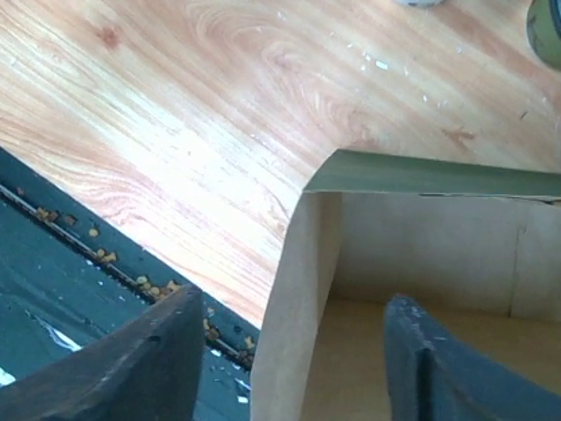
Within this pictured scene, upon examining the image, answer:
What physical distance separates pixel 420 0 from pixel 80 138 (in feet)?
0.862

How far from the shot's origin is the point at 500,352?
1.113 feet

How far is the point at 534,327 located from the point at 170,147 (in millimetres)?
293

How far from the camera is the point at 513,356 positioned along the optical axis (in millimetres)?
334

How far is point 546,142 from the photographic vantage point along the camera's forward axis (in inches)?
15.71

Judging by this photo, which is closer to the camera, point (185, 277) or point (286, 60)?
point (286, 60)

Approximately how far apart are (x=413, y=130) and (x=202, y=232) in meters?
0.172

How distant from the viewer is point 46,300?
462 millimetres

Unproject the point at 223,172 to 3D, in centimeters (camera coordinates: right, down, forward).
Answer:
(-4.1, -2.8, 43.2)

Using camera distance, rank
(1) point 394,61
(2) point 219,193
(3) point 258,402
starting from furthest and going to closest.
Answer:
(2) point 219,193
(1) point 394,61
(3) point 258,402

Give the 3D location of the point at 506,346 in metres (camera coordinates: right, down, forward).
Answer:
(0.142, 0.085, 0.352)

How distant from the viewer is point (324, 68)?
1.356ft

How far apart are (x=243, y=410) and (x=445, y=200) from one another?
22.6 cm

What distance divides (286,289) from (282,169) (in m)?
0.262

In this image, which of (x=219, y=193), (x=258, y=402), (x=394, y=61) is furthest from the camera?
(x=219, y=193)

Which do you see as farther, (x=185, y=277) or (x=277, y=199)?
(x=185, y=277)

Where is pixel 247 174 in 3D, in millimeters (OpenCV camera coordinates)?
(-23, -26, 430)

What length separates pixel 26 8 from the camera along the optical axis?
43.7cm

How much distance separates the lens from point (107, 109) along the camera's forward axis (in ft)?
1.437

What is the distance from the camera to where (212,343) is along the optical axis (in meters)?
0.458

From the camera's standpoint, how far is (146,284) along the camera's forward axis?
0.469m

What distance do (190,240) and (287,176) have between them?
8.9 centimetres
